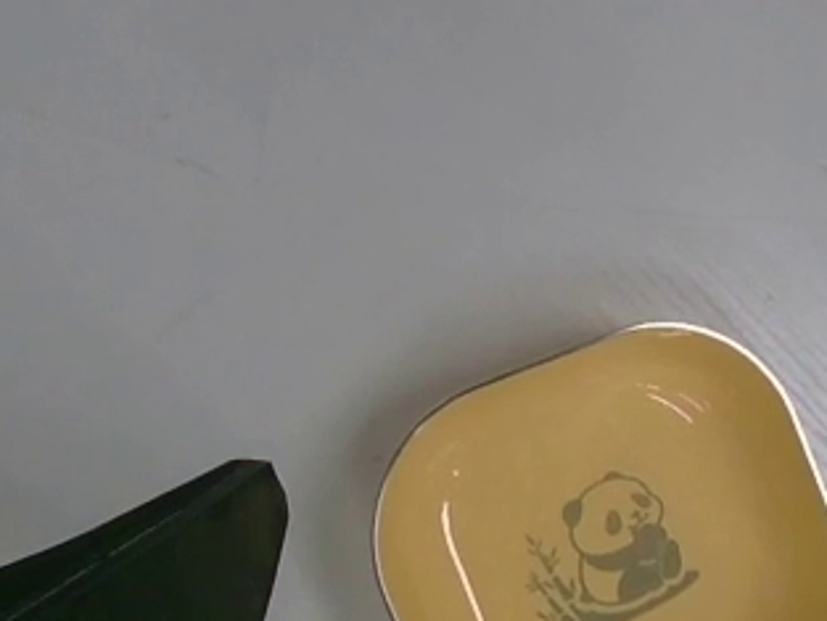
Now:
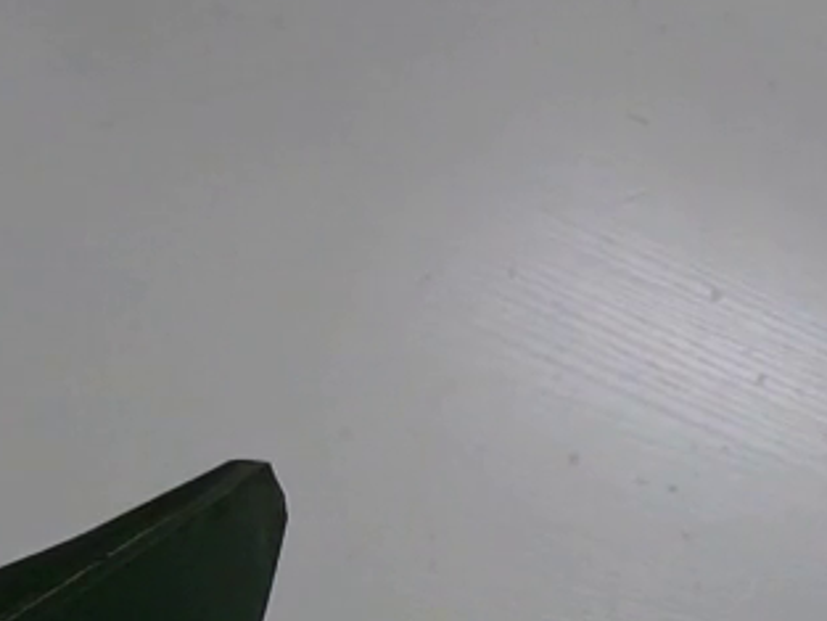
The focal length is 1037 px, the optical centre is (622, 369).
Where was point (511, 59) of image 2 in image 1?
out of view
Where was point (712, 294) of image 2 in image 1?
out of view
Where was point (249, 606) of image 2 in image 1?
on the gripper
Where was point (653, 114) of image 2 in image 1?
out of view
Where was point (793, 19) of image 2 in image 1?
out of view
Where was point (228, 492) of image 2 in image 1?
on the gripper
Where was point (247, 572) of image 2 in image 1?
on the gripper
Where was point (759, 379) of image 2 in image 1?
out of view
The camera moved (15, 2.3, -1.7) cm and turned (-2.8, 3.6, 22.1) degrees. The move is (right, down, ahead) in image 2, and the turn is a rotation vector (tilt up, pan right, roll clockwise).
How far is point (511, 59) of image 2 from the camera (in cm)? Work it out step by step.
Same point in image 1: out of view, so can't triangulate
Estimated depth ≈ 42.1 cm
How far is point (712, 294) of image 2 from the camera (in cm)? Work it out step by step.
Same point in image 1: out of view, so can't triangulate
Estimated depth ≈ 43.7 cm
